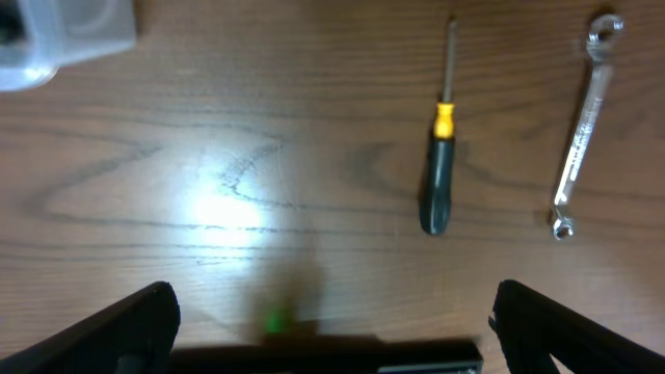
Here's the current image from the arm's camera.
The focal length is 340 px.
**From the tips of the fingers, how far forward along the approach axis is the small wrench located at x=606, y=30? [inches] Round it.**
The small wrench located at x=606, y=30 is 7 in ahead.

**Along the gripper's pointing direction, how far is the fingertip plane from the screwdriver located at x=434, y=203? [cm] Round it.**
15 cm in the pointing direction.

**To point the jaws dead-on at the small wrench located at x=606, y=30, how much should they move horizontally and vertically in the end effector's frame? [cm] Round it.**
The gripper should go 18 cm right and 7 cm up.

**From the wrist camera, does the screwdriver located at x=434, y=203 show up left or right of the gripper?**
Right, that's it.

